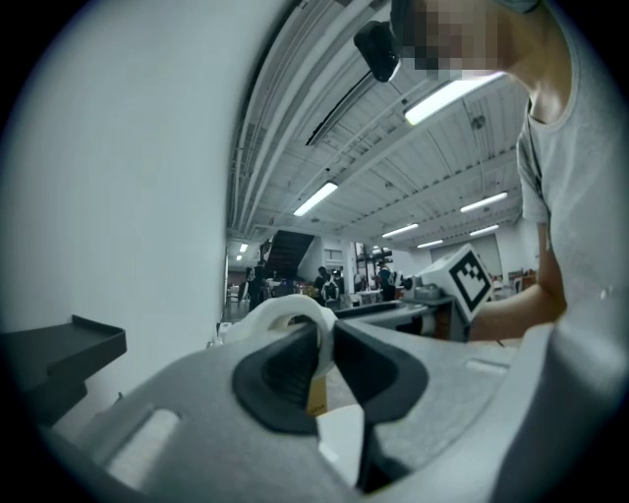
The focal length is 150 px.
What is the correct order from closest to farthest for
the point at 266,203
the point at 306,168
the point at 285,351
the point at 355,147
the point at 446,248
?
the point at 285,351 → the point at 355,147 → the point at 306,168 → the point at 266,203 → the point at 446,248

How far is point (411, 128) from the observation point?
4.091 feet

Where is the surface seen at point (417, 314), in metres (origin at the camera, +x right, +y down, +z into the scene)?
(0.096, 0.063, 0.123)

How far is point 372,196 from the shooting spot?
281.0 cm

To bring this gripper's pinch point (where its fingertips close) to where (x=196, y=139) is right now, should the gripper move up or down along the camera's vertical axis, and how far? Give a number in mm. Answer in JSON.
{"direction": "up", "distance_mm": 445}

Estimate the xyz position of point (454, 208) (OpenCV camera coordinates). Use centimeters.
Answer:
(369.1, -113.5, 311.9)

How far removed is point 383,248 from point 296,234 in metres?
2.657

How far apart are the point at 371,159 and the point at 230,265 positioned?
3825 millimetres

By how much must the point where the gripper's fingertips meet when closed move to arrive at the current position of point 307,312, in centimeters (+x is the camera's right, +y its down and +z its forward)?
(-1.6, -0.8, -0.6)

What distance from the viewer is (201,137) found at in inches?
15.92

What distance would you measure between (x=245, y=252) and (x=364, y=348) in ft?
13.070

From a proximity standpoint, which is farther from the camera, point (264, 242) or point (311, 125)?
point (264, 242)

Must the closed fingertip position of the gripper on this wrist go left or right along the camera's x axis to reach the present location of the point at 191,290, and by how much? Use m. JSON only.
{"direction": "left", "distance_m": 0.683}

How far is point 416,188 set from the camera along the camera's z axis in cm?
251.5

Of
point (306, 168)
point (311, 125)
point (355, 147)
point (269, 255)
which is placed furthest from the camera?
point (269, 255)

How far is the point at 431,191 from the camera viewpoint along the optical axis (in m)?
2.522

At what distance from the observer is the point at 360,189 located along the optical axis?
2.564 m

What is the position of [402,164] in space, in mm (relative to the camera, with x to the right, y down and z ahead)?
(1325, -1357, 1969)

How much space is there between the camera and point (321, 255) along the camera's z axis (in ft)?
12.516

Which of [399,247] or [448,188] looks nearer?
[448,188]

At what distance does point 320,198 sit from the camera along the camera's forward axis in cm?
236.7

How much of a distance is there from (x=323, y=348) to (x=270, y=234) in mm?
3627

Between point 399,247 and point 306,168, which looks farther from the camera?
point 399,247

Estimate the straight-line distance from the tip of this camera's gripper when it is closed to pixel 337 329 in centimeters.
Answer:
1.4

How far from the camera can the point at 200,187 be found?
2.007 feet

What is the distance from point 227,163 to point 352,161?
5.457ft

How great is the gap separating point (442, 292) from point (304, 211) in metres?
2.764
